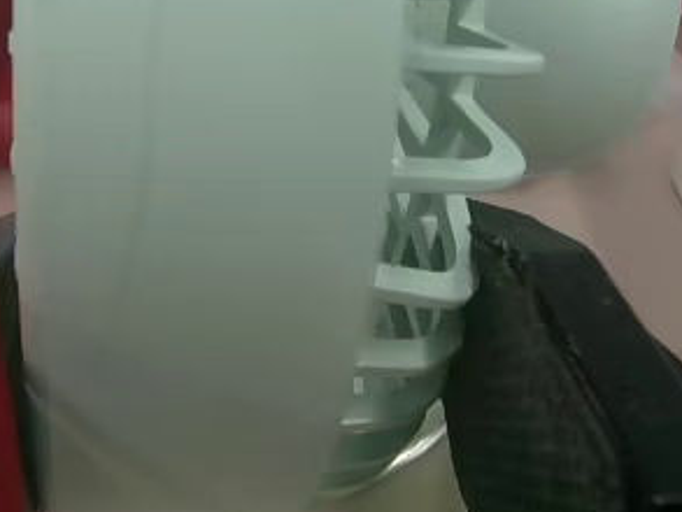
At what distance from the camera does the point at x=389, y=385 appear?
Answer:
approx. 3.4 inches
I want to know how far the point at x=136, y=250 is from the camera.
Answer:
approx. 2.4 inches
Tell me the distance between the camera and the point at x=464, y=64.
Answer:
approx. 2.9 inches
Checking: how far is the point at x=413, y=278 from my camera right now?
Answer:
approx. 3.0 inches
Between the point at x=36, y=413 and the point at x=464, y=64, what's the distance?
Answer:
approx. 1.7 inches
